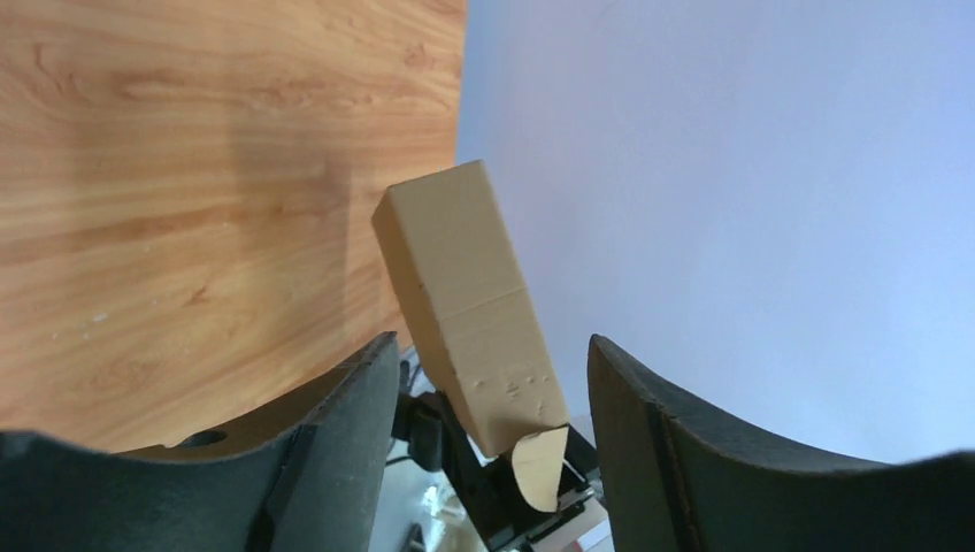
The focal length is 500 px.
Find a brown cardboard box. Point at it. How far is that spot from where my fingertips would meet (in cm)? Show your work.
Where the fingertips would meet: at (491, 339), depth: about 14.9 cm
Brown cardboard box: at (442, 232), depth: about 30.6 cm
Forward = object depth - fingertip depth = 30.6 - 14.9 = 15.7 cm
Right of the fingertips: about -3.2 cm
Down from the fingertips: about -4.7 cm
Total distance = sqrt(forward^2 + right^2 + down^2) = sqrt(15.7^2 + (-3.2)^2 + (-4.7)^2) = 16.7 cm
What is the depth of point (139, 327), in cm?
35.4
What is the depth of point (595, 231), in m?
0.85
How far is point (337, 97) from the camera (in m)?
0.51
